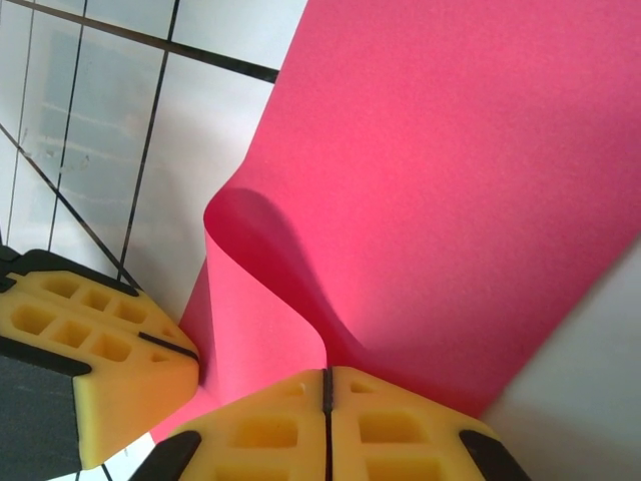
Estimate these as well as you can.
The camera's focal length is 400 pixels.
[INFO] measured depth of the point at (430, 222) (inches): 3.3
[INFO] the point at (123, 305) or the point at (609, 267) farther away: point at (123, 305)
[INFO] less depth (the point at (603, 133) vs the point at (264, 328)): point at (603, 133)
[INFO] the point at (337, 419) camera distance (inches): 2.6
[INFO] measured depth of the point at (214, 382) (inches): 5.4
